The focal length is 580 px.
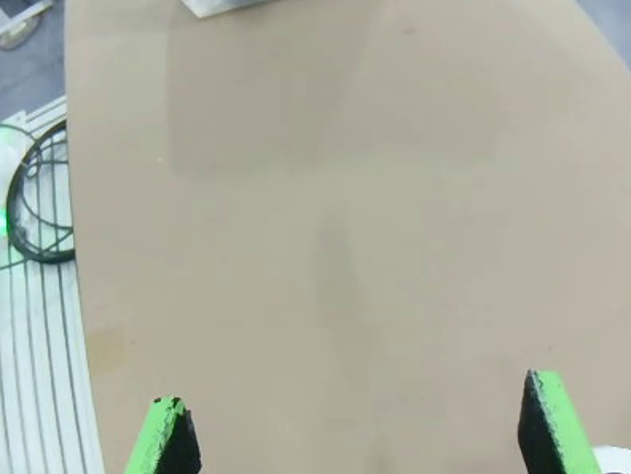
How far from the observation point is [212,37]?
649 millimetres

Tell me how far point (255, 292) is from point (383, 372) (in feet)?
0.433

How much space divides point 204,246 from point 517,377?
0.981 feet

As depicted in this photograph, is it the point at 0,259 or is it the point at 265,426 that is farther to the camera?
the point at 0,259

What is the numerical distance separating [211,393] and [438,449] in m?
0.194

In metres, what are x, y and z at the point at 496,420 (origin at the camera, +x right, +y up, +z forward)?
(0.140, -0.139, 0.417)

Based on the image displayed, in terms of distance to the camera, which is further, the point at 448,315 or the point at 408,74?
the point at 408,74

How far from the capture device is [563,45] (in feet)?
1.786

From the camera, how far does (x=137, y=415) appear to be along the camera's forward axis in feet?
1.567

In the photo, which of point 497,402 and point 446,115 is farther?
point 446,115

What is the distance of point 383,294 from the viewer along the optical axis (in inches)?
18.82

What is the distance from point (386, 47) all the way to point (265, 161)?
17.9cm

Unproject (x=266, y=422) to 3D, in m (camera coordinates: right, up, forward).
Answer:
(-0.039, -0.150, 0.454)

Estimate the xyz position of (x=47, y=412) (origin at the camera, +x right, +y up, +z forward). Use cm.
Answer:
(-33.0, -21.4, 64.0)

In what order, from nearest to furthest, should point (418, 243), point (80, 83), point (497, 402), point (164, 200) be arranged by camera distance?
point (497, 402) → point (418, 243) → point (164, 200) → point (80, 83)

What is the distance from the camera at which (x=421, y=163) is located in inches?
20.52

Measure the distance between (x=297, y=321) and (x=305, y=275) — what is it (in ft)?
0.137

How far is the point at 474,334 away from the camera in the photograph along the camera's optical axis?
1.470 ft

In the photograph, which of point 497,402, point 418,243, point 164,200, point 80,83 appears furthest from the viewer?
point 80,83

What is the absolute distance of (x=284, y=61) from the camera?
0.609m

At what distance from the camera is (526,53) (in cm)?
54.9

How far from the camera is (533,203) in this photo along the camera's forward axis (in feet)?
1.585

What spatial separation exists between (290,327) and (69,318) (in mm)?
366
